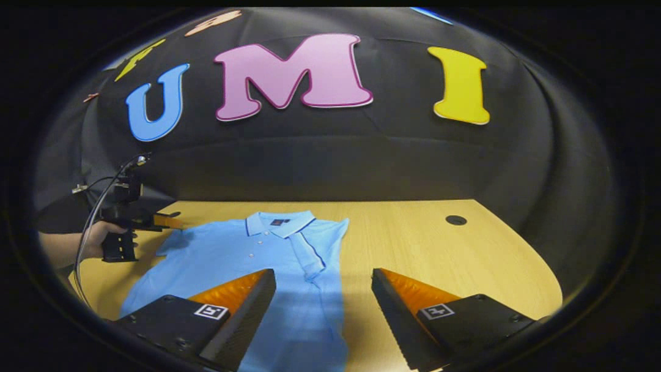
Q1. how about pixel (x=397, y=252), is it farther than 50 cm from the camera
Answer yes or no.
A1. No

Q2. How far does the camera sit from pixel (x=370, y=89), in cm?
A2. 34.9 cm

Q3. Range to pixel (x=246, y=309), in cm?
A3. 7.0 cm

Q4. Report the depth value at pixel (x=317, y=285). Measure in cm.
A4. 24.0 cm

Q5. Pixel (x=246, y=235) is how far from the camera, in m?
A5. 0.391 m

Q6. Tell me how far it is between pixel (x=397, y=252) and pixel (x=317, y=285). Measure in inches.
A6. 6.4 in

